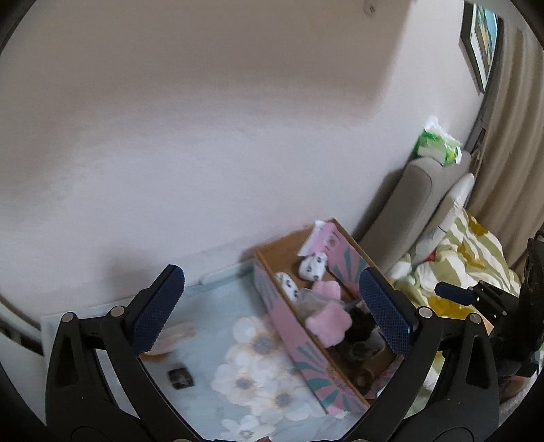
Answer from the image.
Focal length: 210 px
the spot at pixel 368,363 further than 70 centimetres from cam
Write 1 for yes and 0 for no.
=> 0
